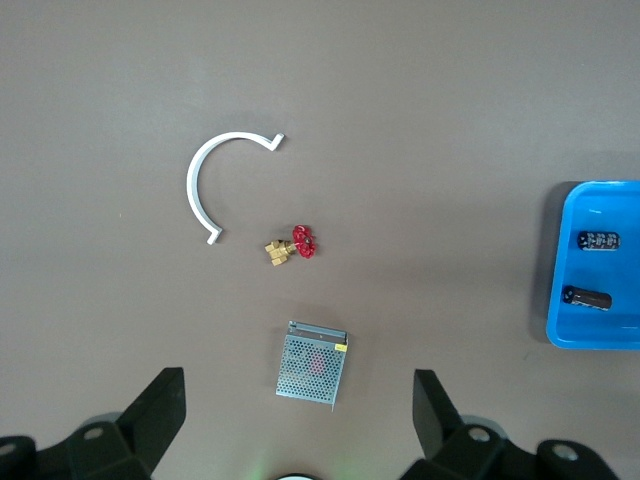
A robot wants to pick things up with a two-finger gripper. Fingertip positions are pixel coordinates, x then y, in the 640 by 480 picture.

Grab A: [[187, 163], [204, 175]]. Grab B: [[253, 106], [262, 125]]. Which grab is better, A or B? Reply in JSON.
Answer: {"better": "A", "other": "misses"}

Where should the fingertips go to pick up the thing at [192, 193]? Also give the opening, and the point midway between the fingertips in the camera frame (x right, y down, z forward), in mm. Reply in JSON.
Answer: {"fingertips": [[192, 151], [209, 163]], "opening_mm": 31, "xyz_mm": [-186, -132, 587]}

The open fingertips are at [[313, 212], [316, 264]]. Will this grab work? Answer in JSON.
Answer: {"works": false, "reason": "slips"}

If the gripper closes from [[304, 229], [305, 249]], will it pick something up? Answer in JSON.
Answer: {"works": false, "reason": "too_narrow"}

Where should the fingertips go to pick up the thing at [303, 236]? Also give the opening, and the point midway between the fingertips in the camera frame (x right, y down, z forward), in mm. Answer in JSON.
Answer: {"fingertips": [[290, 243], [318, 235]], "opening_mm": 45, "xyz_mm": [-29, -8, 601]}

